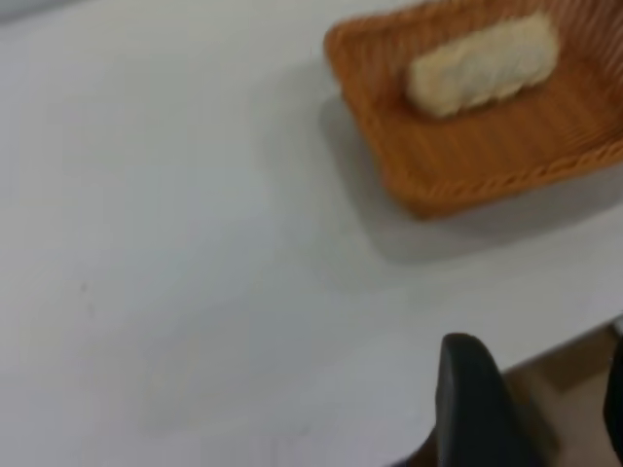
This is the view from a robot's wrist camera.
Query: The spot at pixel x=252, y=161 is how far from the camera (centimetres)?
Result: around 55.0 centimetres
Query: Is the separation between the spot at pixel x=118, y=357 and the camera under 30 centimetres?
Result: no
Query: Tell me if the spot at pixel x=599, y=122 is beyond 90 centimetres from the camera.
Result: no
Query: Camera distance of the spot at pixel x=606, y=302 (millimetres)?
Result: around 473 millimetres
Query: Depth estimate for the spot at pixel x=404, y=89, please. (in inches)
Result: around 21.8 inches
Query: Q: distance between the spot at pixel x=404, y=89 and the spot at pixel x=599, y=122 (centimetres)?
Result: around 17.4 centimetres
